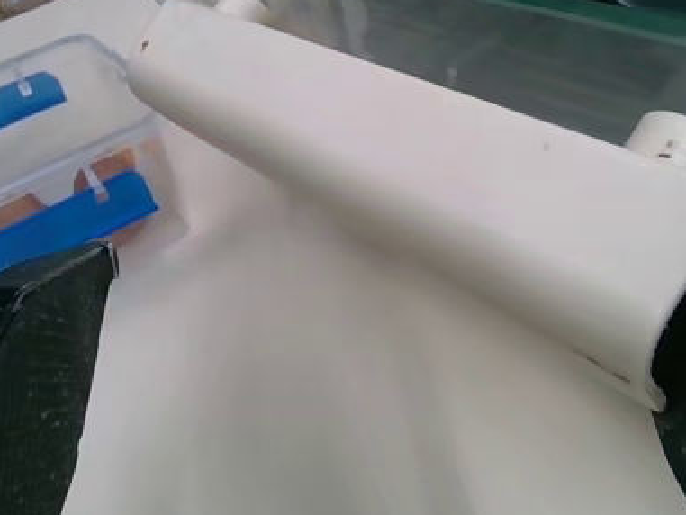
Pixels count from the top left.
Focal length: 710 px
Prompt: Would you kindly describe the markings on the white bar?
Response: A few small, dark scuffs or chips

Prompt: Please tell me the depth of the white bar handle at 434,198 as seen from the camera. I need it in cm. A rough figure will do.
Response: 10

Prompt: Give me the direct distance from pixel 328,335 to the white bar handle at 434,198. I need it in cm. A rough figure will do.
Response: 17

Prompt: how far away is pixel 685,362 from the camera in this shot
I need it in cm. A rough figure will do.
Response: 8

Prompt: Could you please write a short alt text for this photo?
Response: A close-up of a thick white bar handle above a plain white surface, with clear plastic containers with blue clips off to the left.

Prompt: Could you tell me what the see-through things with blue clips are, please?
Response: They look like clear plastic storage containers with blue latches.

